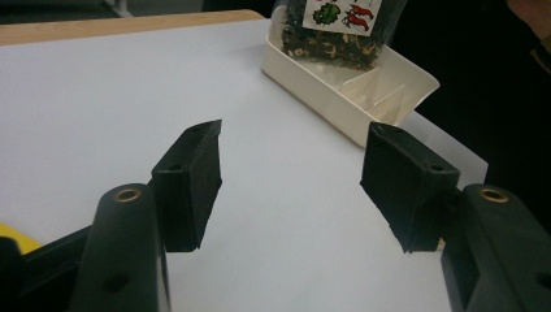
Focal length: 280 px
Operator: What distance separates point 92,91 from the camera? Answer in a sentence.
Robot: From where the picture was taken, point 92,91 is about 294 millimetres away.
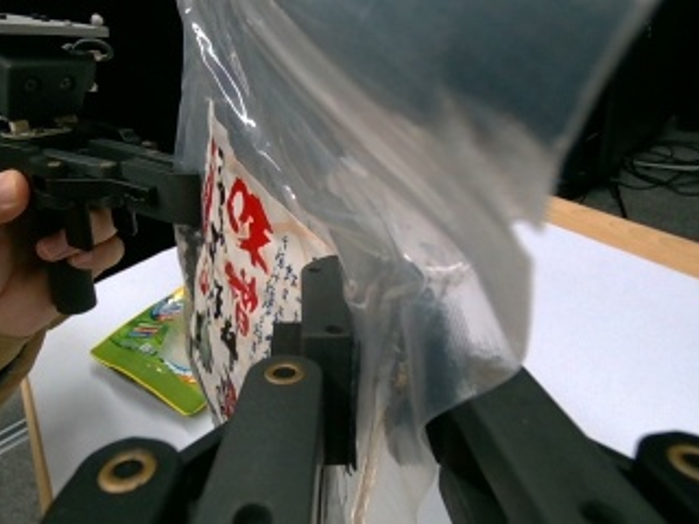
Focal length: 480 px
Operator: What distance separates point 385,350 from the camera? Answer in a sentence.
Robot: From where the picture was taken, point 385,350 is about 78 millimetres away.
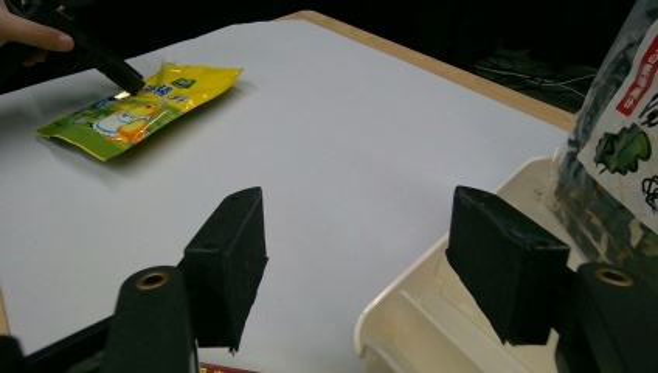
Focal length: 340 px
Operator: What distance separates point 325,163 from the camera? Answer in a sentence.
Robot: From where the picture was taken, point 325,163 is about 342 millimetres away.
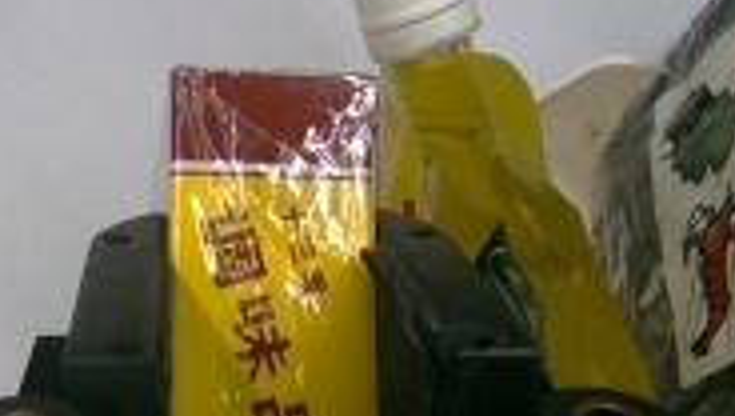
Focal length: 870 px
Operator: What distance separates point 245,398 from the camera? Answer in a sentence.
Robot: From where the picture was taken, point 245,398 is about 92 millimetres away.
